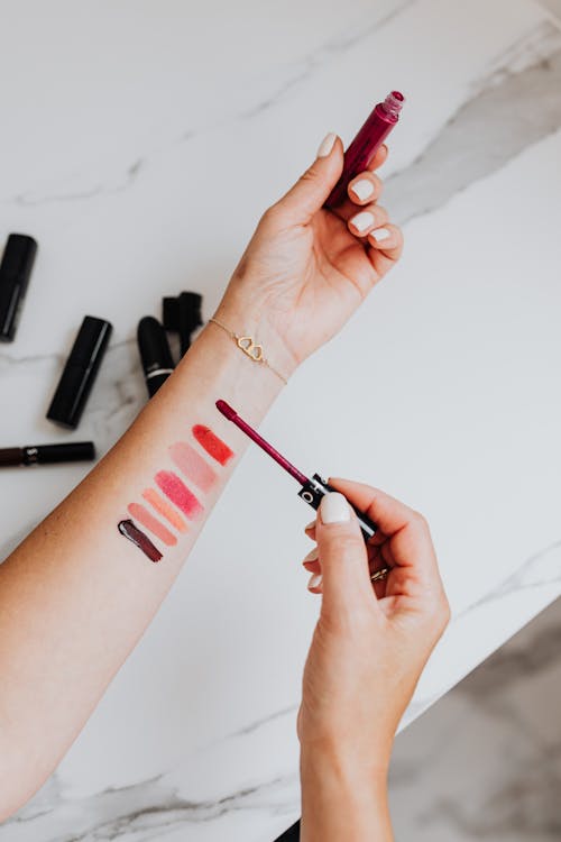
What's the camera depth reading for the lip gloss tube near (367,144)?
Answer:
~25.2 in
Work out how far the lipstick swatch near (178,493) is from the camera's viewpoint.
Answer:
~25.5 in
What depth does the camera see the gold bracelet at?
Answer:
~27.1 in
